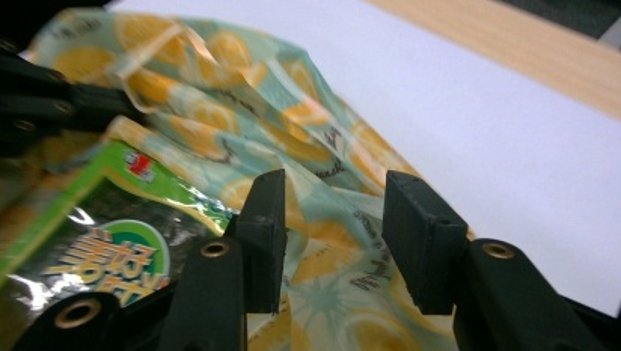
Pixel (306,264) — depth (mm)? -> 127
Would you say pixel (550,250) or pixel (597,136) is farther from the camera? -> pixel (597,136)
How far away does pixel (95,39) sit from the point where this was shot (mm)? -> 200
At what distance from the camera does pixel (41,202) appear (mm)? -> 168
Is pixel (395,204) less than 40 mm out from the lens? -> No
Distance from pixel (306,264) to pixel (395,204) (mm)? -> 51
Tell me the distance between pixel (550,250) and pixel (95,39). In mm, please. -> 281
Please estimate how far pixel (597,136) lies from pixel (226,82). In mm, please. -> 213
